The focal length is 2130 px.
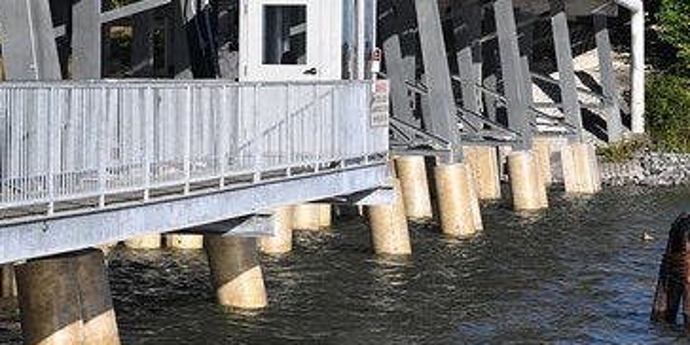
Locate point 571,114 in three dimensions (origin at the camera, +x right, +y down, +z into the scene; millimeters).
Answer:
(5705, -1456, 53432)

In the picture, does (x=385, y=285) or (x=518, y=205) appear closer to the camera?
(x=385, y=285)

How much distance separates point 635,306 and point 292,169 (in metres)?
7.03

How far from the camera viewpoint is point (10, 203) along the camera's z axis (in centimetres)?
1516

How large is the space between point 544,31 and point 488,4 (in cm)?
2021

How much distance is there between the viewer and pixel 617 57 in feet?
214

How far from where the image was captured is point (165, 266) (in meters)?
29.3

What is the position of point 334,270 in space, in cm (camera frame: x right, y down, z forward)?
(-15, 136, 2961)

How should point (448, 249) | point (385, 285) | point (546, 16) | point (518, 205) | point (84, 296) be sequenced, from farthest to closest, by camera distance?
1. point (546, 16)
2. point (518, 205)
3. point (448, 249)
4. point (385, 285)
5. point (84, 296)

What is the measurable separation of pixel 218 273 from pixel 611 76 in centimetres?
3600

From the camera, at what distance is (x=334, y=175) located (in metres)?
22.7

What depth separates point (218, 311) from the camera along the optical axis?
2412 centimetres

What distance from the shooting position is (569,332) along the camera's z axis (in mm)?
24491

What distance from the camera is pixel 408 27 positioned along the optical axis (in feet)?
131

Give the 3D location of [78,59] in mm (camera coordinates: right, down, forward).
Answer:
(-3069, -1300, 24574)

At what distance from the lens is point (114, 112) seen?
17.6 m

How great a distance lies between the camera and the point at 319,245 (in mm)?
33260

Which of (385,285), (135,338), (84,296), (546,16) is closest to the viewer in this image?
(84,296)

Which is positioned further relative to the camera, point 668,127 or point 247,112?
point 668,127

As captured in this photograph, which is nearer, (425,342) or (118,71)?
(425,342)

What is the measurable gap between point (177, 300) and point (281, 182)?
15.6 ft

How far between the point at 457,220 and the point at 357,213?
404 cm

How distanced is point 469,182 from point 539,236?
179cm
